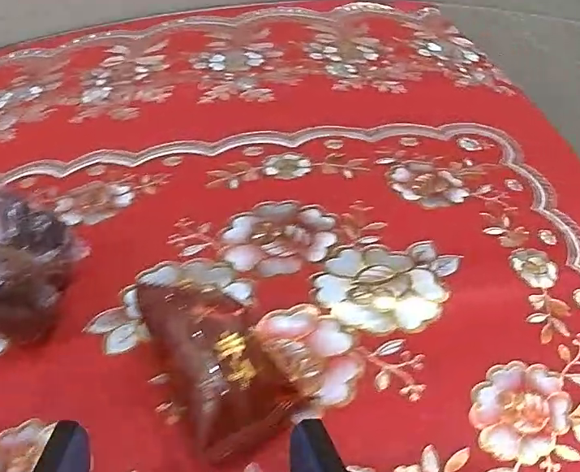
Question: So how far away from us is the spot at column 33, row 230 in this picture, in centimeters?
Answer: 21.9 cm

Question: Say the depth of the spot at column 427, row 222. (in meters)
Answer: 0.265 m

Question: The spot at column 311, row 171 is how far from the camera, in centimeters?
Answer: 29.8 cm

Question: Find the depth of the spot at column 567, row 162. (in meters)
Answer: 0.314 m

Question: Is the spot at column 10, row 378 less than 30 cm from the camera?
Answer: Yes

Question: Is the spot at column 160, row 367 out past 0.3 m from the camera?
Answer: No

